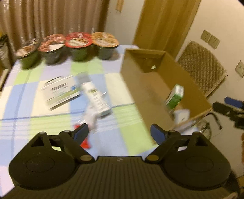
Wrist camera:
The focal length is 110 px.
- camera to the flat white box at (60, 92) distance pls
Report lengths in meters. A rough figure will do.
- approx. 0.34 meters
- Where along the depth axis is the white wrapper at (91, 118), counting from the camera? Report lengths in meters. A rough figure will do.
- approx. 0.33 meters
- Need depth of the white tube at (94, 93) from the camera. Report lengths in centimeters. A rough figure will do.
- approx. 36 centimeters
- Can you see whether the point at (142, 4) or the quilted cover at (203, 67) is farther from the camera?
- the quilted cover at (203, 67)
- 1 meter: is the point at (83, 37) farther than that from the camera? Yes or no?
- no
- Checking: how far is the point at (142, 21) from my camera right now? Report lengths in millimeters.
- approx. 609 millimeters
